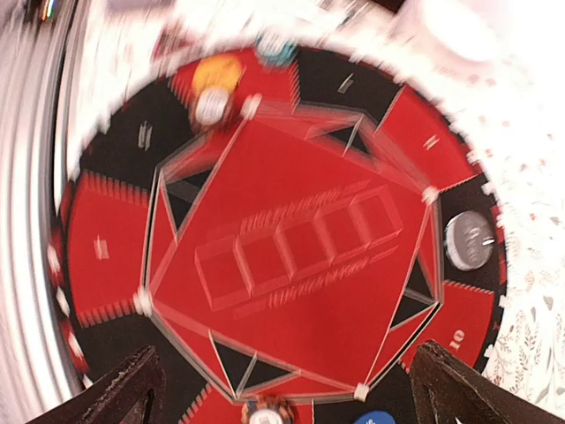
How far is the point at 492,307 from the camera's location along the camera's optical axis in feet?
0.86

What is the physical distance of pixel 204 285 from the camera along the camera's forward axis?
0.24 metres

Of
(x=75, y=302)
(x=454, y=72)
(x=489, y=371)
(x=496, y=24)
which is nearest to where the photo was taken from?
(x=75, y=302)

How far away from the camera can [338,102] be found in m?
0.30

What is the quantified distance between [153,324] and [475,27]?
52.4 cm

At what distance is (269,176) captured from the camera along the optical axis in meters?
0.27

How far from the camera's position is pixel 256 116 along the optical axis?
0.29m

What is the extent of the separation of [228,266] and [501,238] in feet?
0.99

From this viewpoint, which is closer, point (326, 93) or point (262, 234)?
point (262, 234)

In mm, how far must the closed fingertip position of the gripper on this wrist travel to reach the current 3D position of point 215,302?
156

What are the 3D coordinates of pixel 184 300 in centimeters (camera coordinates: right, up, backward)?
(-8.2, -7.5, -23.4)

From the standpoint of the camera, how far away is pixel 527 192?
0.31 metres

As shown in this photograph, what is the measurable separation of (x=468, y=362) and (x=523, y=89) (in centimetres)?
44.5

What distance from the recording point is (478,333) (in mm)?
253

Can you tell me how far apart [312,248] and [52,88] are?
1.190 ft

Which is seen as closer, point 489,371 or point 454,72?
point 489,371

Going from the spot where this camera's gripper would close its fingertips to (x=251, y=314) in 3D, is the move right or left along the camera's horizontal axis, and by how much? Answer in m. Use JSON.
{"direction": "left", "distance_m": 0.028}

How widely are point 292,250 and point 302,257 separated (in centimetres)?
1.0

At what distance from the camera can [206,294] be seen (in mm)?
237

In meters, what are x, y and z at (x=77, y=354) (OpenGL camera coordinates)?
(-0.188, -0.131, -0.207)

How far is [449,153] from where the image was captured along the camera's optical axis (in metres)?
0.31

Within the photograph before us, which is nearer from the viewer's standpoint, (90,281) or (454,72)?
(90,281)

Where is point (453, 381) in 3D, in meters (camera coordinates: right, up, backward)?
(0.047, -0.047, -0.064)

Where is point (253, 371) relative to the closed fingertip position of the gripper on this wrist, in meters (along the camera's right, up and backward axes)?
(-0.026, -0.081, -0.131)

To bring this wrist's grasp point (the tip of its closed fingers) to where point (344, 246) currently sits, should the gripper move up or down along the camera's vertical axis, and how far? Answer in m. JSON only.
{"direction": "up", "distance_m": 0.021}

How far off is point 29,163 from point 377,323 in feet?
1.29

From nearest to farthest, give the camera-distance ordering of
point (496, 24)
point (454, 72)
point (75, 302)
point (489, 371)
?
point (75, 302) → point (489, 371) → point (454, 72) → point (496, 24)
